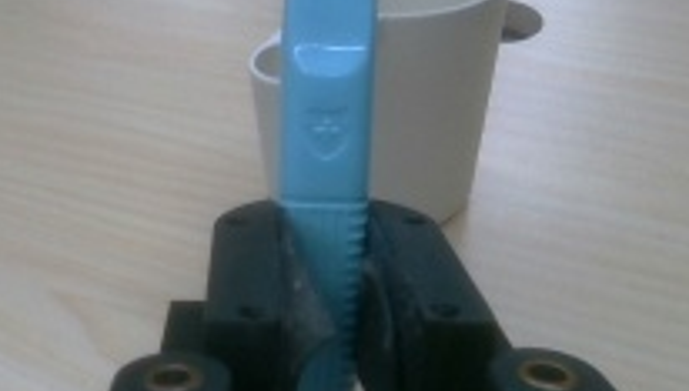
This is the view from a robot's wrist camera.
distance from the mug seen at <433, 65> to the toothbrush handle seen at <332, 65> is roughly 5.7 inches
Between the toothbrush handle seen at <332, 65> and the mug seen at <433, 65>, the one more in the foreground is the toothbrush handle.
The depth of pixel <175, 5> is 17.2 inches.
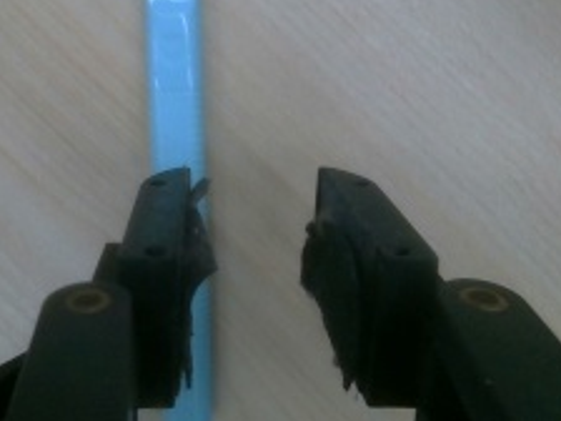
distance from the toothbrush seen at <176, 63> to pixel <284, 412> is roughly 3.8 inches
The depth of pixel <384, 414> is 6.1 inches.
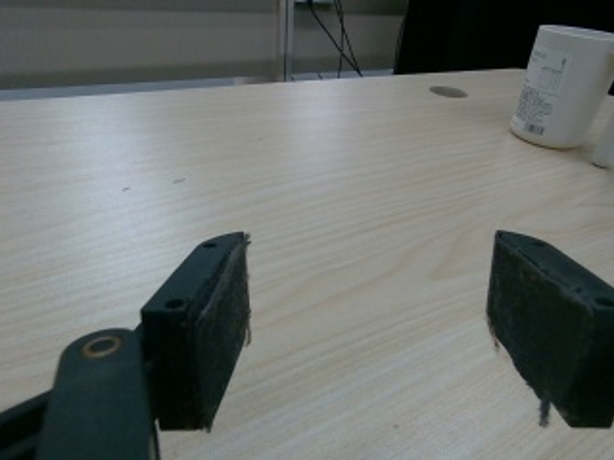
distance from pixel <213, 213> to pixel <135, 43> is roughly 55.1 inches
The depth of the mug seen at <565, 87> is 13.5 inches.
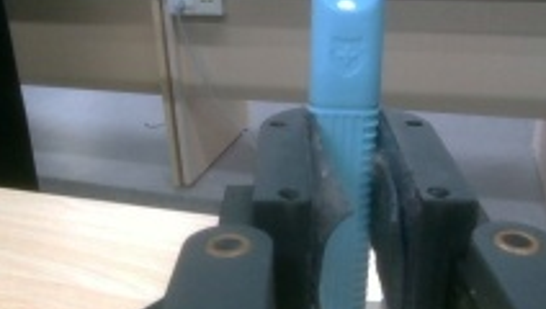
distance from pixel <454, 57> to the ribbed blue handle seen at <343, 106> is roughly 58.5 inches
The depth of the ribbed blue handle seen at <343, 106> is 3.7 inches.
